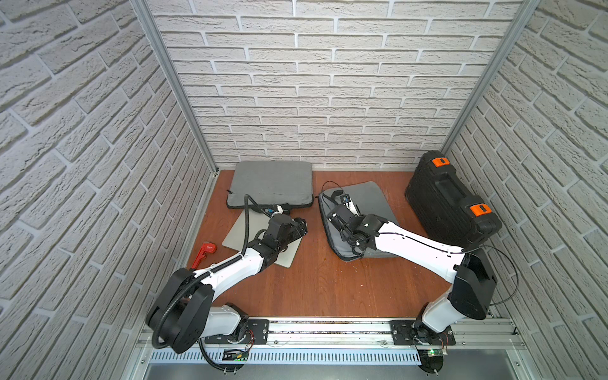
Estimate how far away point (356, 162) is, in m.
1.241
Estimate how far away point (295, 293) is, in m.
0.837
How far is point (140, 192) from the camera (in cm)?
73.3
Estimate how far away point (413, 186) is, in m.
1.013
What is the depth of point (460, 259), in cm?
45.5
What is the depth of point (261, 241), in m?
0.680
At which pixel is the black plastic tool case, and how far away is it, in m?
(445, 209), 0.848 m
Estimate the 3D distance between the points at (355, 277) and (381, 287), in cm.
9.9
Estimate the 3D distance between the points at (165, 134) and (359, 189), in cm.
84.4
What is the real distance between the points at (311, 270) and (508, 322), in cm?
70.8
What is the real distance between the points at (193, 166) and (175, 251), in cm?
38.8
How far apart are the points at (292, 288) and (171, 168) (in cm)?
65.3
